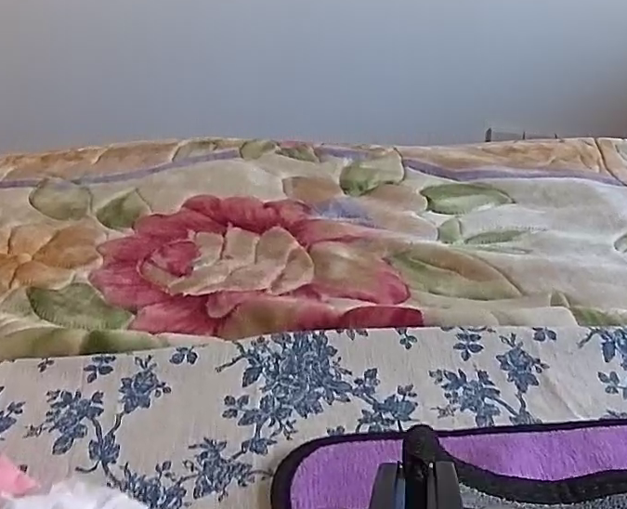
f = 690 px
[request] Point to the blue-flowered cloth. Write 'can't see it' for anything that's not in the picture.
[reply] 322,384
